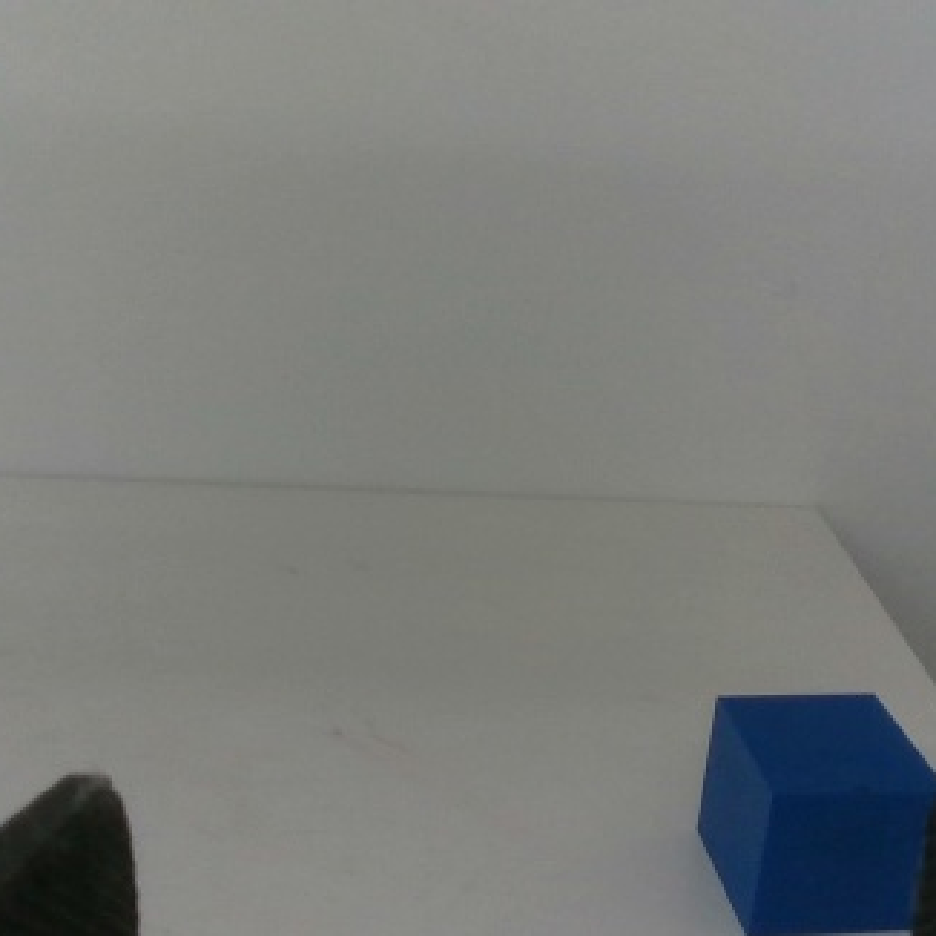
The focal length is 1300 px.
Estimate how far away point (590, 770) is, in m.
0.45
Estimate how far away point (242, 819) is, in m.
0.41
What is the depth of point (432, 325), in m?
0.64
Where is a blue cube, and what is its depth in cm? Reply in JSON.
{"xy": [808, 813], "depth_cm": 35.6}
